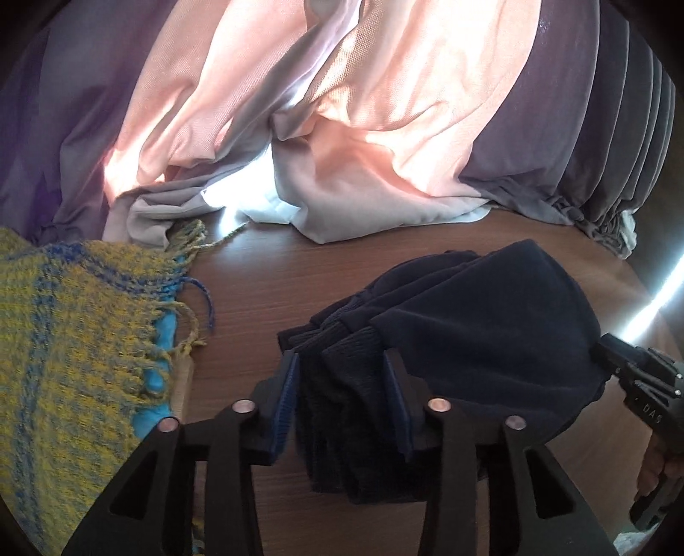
I'm wondering how far the point at (x=217, y=152) is from the point at (x=461, y=234). (in m) A rough figure will do.
Answer:
Approximately 0.37 m.
In terms of distance from the camera, does the point at (x=426, y=364) exceed the point at (x=217, y=152)? Answer yes or no.
Answer:
No.
What's the distance from my viewpoint to the point at (x=257, y=366)? (in m) A rough figure will do.
Answer:
Approximately 0.21 m.
